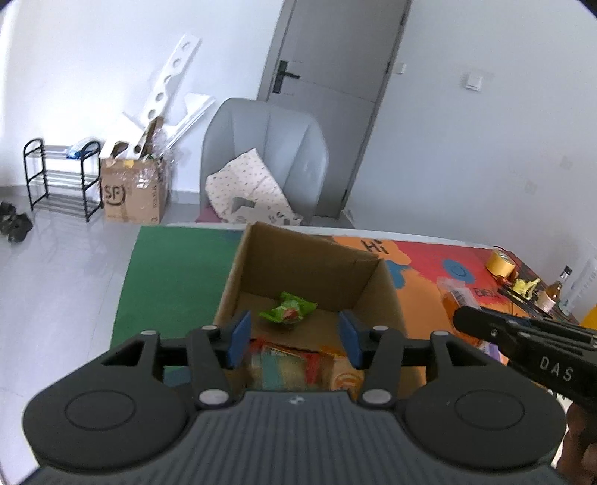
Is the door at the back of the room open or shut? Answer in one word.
Shut
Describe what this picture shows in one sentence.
A black robotic gripper with blue-tipped fingers is in front of a cardboard box holding several packets on a colourful table, with a grey chair, a small rack and a door in the background.
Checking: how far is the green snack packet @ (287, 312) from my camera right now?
The green snack packet @ (287, 312) sits about 11.6 inches away.
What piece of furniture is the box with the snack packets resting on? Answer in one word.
Table
